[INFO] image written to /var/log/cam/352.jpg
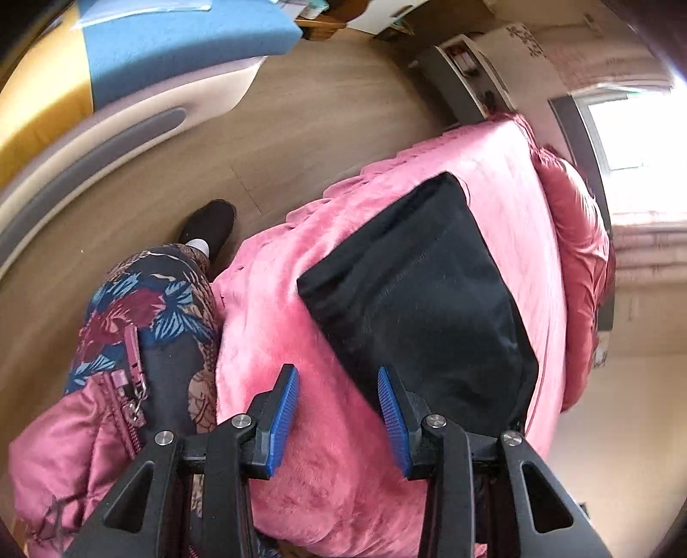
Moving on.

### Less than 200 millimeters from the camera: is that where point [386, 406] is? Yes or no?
Yes.

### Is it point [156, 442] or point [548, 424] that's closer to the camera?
Point [156, 442].

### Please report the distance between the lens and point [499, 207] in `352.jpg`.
Around 373 millimeters.

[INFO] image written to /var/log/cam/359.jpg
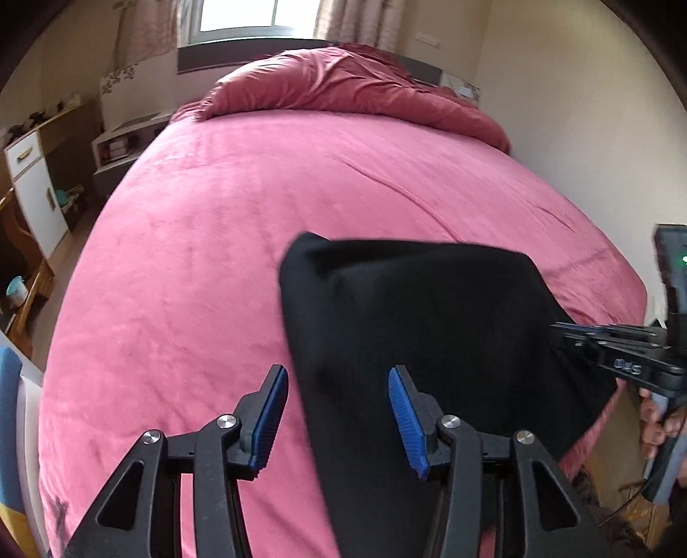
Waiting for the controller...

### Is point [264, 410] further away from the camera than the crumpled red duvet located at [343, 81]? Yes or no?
No.

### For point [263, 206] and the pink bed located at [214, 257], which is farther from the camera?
Point [263, 206].

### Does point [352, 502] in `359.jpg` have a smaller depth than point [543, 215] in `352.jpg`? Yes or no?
Yes.

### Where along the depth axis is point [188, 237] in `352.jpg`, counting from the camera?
Around 494 millimeters.

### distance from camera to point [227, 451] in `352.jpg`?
Around 61 millimeters.

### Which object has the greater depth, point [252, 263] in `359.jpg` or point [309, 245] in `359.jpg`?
Point [252, 263] in `359.jpg`.

